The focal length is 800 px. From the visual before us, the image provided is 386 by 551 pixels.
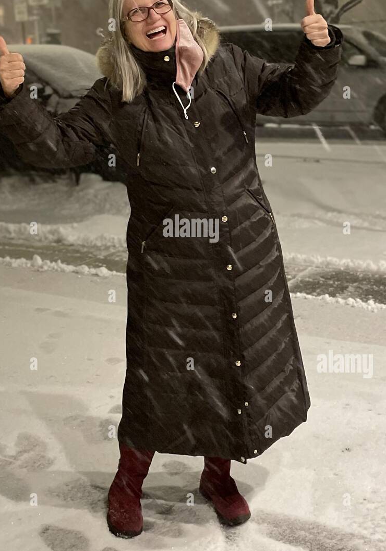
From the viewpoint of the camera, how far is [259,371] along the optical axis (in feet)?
8.88

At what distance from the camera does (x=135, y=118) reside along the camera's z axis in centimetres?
259

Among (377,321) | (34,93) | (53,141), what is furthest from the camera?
(34,93)

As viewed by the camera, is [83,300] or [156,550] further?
[83,300]

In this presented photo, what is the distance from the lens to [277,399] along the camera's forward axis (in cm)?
277

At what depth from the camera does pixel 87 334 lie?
485 cm

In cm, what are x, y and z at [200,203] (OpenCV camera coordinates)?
(2, -23, 258)

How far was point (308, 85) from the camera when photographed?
2.56m

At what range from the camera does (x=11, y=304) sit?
17.9ft

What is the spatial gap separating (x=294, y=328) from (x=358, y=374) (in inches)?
55.4

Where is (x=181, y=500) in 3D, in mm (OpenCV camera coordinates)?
(-45, 865, 3102)

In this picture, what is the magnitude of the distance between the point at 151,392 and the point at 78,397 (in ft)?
4.45

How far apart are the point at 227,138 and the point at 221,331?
2.09ft

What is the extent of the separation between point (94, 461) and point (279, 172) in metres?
6.28

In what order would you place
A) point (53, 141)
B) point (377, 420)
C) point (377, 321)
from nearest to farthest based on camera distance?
point (53, 141)
point (377, 420)
point (377, 321)

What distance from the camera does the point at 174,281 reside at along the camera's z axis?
8.71 feet

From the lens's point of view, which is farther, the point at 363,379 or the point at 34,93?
the point at 34,93

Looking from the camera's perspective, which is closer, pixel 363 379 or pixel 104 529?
pixel 104 529

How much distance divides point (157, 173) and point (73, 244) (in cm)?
435

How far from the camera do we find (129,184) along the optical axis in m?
2.74

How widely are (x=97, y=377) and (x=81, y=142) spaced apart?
1.89 m

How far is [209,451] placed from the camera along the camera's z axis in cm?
273

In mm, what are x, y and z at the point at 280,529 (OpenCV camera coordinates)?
(309, 896, 2853)
